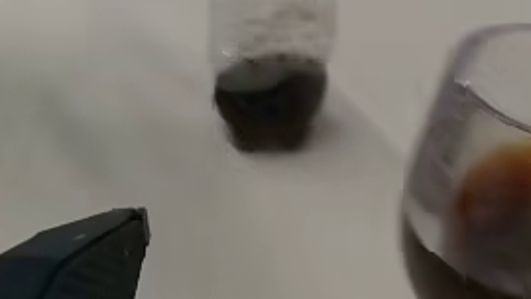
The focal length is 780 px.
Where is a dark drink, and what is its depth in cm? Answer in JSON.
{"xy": [268, 99], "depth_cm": 42.5}
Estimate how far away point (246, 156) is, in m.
0.441
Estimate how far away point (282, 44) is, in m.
0.410
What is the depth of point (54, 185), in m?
0.410
